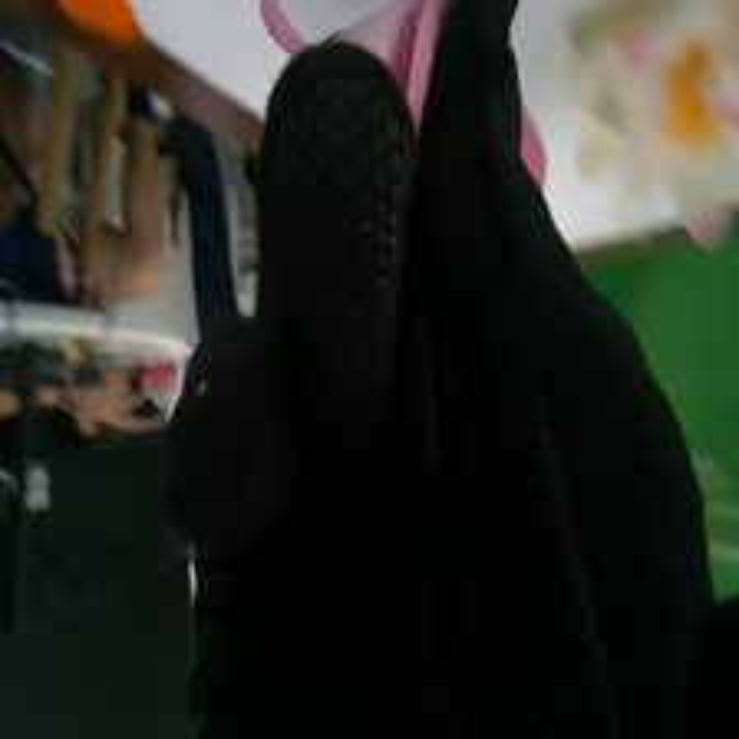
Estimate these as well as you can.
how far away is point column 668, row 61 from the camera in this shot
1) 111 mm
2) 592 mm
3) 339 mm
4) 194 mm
1
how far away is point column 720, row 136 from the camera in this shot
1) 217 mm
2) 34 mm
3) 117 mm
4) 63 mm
3
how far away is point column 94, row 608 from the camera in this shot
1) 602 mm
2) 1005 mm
1
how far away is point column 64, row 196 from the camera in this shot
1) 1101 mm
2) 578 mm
2
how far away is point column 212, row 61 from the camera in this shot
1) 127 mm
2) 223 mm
1
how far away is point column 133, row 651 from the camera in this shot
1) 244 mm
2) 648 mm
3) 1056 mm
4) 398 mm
2
